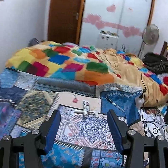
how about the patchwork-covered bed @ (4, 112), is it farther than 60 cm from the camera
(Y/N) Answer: N
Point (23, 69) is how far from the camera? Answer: 64.1 cm
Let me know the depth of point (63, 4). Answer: 204.7 cm
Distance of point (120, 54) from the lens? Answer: 120.6 cm
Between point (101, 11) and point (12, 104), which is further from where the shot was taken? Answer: point (101, 11)
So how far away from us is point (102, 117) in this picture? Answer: 43.0 cm
